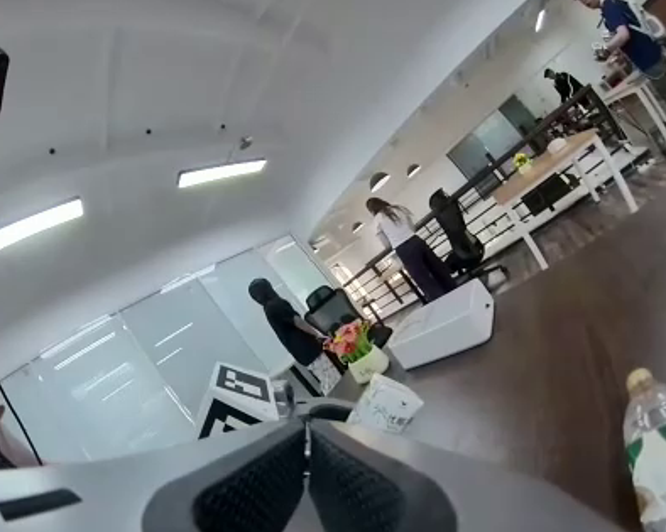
Prompt: distance camera the surface at [205, 210]
Use m. Round it.
Response: 3.6 m

Prompt: From where this photo was taken, how far away is the surface at [81, 355] (m)? Round it.
Response: 1.8 m

Prompt: Work out how far the surface at [205, 210] is from the surface at [345, 102]. Use m. Round it.
Response: 2.6 m

Prompt: the depth at the surface at [125, 372] (m)? Round it.
Response: 2.0 m

